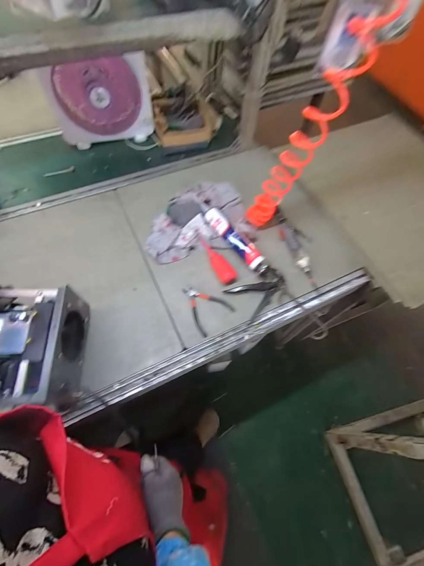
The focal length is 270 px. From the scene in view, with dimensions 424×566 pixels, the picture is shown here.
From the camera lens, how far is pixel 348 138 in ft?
3.506

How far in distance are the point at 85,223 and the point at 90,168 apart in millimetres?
250

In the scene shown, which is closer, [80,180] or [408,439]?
[408,439]

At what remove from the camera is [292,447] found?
4.416ft

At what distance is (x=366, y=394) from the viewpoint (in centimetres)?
144.3

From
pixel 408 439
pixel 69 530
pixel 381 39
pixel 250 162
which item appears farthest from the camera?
pixel 250 162

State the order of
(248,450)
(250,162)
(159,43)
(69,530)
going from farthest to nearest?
(248,450) > (250,162) > (159,43) > (69,530)

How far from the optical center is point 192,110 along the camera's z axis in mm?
1054

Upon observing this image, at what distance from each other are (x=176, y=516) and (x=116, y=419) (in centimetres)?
93.8

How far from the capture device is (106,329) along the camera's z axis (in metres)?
0.686

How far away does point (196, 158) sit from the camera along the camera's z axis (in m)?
1.024

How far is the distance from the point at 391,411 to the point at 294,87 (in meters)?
1.603

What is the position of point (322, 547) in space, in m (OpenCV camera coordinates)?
(0.486, 1.159, 1.169)

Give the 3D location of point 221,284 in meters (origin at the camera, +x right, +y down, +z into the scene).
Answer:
(0.028, 0.006, 0.756)

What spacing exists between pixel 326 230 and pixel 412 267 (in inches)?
10.88

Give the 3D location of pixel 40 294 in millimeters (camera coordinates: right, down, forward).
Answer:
(-366, 23, 568)

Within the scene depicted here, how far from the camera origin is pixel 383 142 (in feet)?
3.451

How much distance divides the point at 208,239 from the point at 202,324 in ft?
0.887

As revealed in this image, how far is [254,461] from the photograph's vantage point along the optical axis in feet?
4.390

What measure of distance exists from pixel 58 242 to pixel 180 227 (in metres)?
0.385

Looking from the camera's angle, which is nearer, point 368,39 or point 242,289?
point 368,39

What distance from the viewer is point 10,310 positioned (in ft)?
1.819

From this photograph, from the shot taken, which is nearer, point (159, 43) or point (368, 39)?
point (368, 39)
